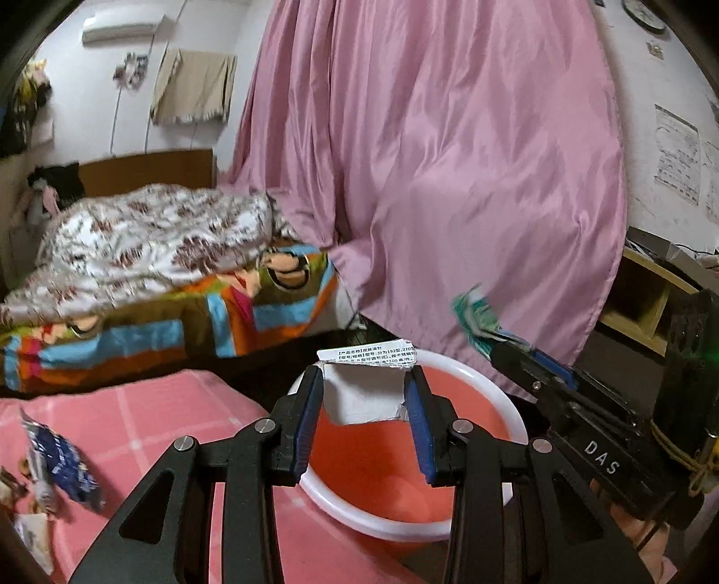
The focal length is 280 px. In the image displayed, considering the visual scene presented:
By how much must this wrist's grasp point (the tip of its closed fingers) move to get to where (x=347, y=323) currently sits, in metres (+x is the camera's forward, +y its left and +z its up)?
(0.649, 0.038, -0.023)

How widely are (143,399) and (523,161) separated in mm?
714

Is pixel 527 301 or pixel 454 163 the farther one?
pixel 454 163

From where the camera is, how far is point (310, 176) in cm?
107.7

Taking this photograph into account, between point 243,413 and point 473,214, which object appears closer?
point 243,413

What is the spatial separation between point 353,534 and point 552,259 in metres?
0.49

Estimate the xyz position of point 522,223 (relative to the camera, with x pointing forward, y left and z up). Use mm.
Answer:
(424, -295, 143)

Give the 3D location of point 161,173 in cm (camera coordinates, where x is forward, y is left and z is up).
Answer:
(168.7, 168.4, 109.7)

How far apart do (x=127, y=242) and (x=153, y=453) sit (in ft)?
2.92

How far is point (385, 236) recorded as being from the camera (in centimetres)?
63.9

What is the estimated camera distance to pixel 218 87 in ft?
5.37

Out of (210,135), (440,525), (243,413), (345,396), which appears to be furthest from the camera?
(210,135)

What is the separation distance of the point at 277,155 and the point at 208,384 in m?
1.44

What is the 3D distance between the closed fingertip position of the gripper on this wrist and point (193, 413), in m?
0.20

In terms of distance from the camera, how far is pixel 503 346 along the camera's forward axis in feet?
0.50

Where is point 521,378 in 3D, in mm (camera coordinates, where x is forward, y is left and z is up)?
(135, -92, -43)

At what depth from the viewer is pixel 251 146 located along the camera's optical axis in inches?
57.62

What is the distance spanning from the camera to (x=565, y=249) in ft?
1.24

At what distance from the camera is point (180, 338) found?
1.658ft

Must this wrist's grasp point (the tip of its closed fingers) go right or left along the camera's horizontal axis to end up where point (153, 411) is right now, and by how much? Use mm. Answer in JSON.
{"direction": "left", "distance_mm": 200}

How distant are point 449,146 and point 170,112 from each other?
236.7 centimetres

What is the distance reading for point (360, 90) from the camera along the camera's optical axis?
2.941ft

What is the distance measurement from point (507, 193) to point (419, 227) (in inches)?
8.05

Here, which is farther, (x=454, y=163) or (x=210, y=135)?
(x=210, y=135)

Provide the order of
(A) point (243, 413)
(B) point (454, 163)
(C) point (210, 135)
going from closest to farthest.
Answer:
(A) point (243, 413)
(B) point (454, 163)
(C) point (210, 135)

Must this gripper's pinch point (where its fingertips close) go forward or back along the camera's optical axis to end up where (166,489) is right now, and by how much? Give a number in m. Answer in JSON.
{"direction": "back", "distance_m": 0.084}

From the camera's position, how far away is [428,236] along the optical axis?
563 millimetres
